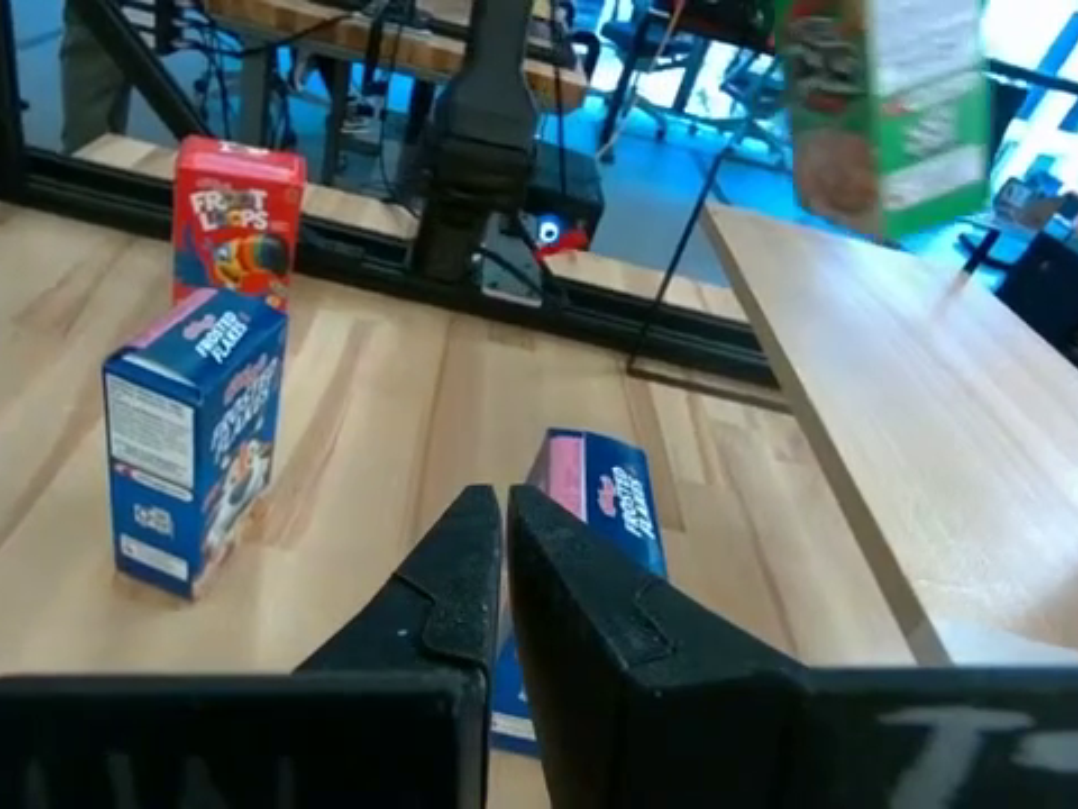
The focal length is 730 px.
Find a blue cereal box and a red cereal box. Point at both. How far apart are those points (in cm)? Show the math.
Blue cereal box: at (194, 374), depth ≈ 26.5 cm
Red cereal box: at (239, 183), depth ≈ 43.2 cm
Offset in the image plane ≈ 12.3 cm
Depth offset = 43.2 − 26.5 = 16.7 cm
Distance = √(offset in the image plane² + depth offset²) = √(12.3² + 16.7²) = 20.7 cm
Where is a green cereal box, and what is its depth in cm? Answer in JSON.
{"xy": [888, 100], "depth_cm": 27.3}
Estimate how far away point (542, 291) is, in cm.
61.4
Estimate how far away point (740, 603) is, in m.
0.408
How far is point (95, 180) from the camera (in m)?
0.604
